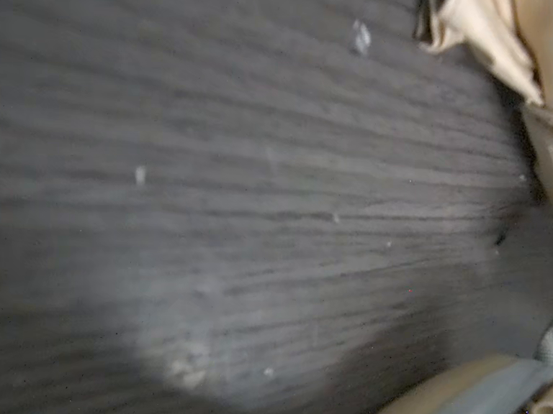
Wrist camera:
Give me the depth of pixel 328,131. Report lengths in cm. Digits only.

7

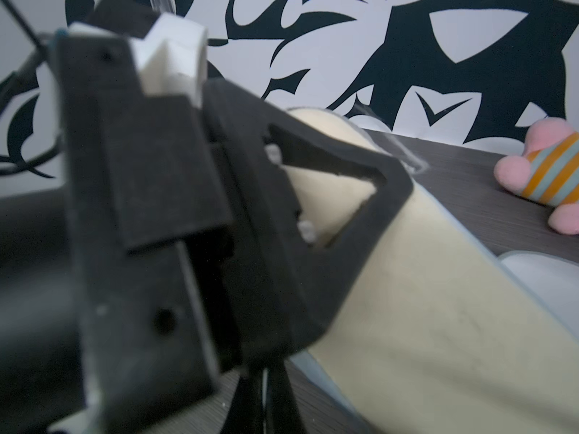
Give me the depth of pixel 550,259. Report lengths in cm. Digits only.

24

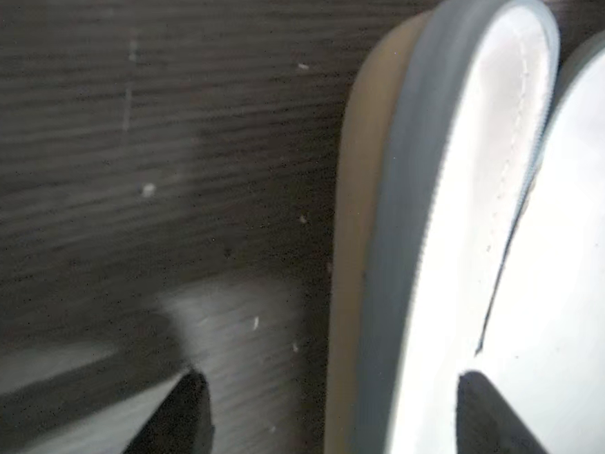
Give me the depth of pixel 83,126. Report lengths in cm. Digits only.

7

